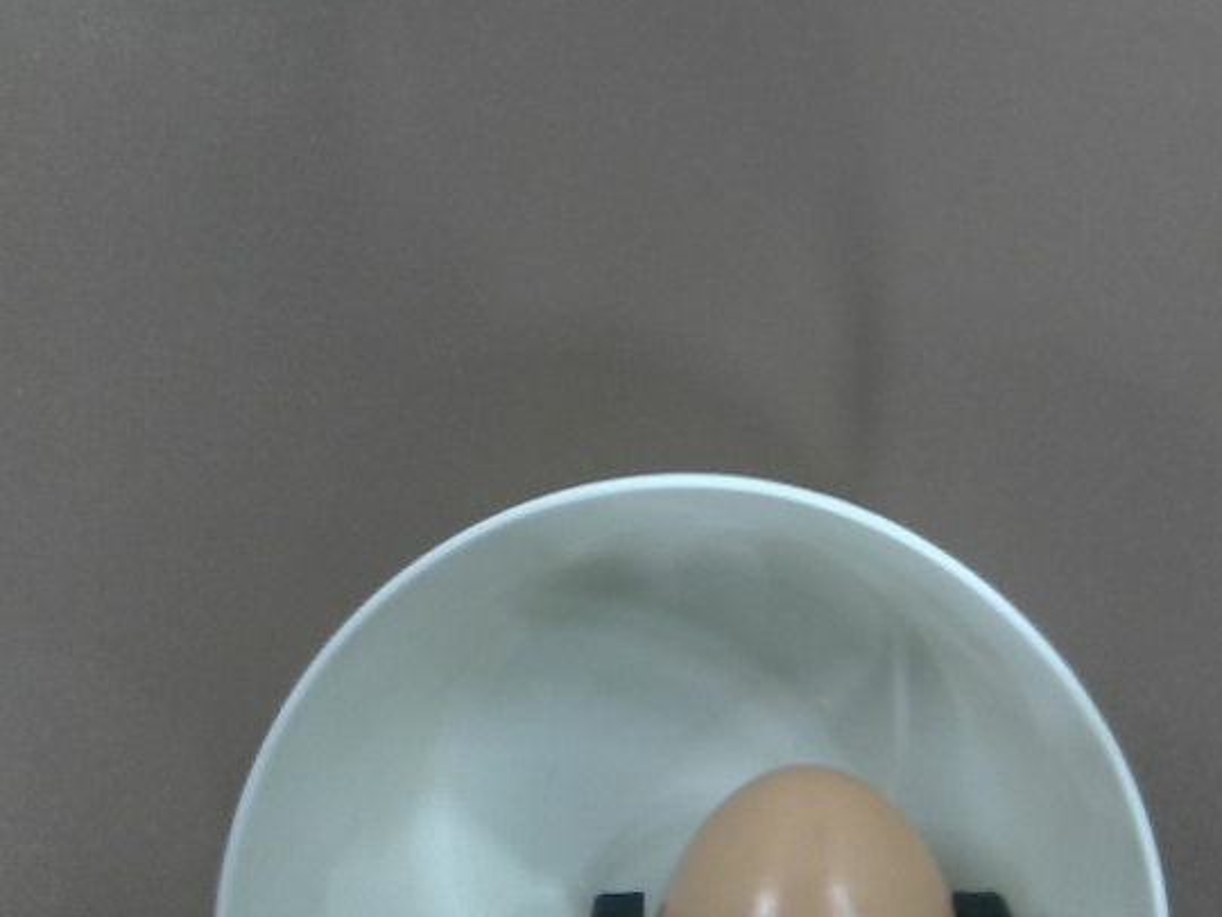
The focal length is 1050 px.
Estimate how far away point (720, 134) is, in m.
0.183
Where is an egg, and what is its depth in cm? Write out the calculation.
Location: (806, 843)
Endpoints: (691, 841), (924, 841)
Size in pixels = 924 - 691 = 233 px
Actual size ≈ 3.3 cm
Depth = focal length * actual size / size in pixels = 1050 * 3.3 / 233 = 14.9 cm
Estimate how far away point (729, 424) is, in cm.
18.0
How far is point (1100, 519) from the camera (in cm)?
17.6
